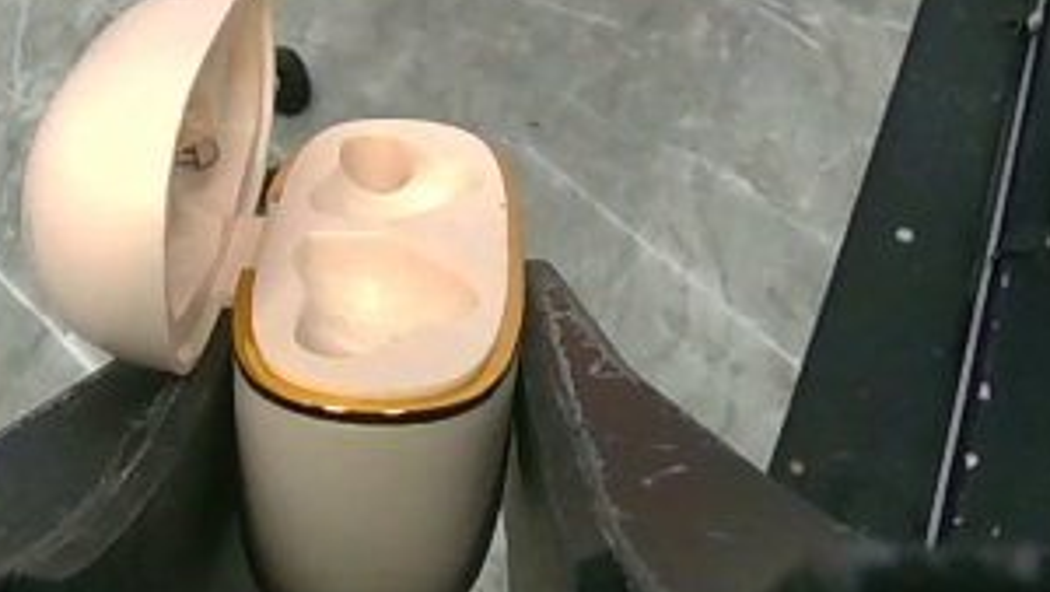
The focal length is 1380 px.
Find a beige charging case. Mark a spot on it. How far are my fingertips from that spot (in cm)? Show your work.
Where the fingertips would meet: pixel (396, 291), depth ~ 14.9 cm
Beige charging case: pixel (372, 292), depth ~ 11.5 cm
Ahead = object depth - fingertip depth = 11.5 - 14.9 = -3.4 cm
Right of the fingertips ~ -0.1 cm
Down from the fingertips ~ -0.4 cm
Distance = sqrt(ahead**2 + right**2 + down**2) = sqrt((-3.4)**2 + (-0.1)**2 + (-0.4)**2) = 3.4 cm
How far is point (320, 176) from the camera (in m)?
0.127
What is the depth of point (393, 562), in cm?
10.6
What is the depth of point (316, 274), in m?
0.116
